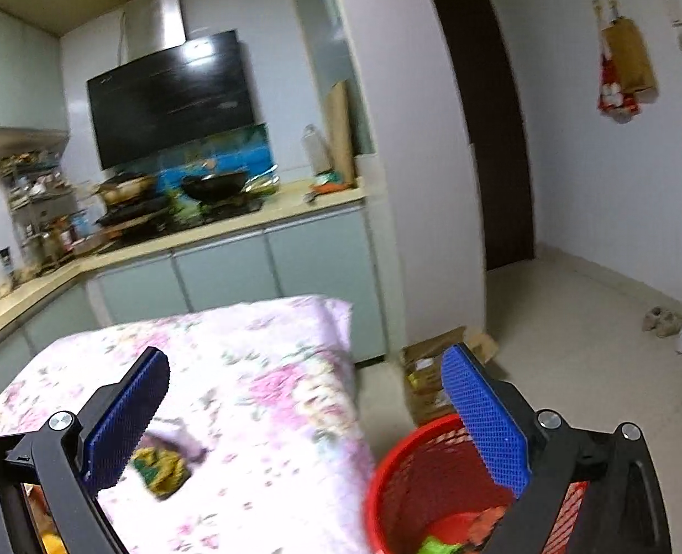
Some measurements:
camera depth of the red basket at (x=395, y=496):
284 millimeters.
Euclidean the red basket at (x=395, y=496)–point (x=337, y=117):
1227 millimeters.
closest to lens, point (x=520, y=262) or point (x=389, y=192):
Point (x=389, y=192).
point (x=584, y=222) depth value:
1685 millimeters.
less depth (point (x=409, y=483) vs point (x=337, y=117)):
Point (x=409, y=483).
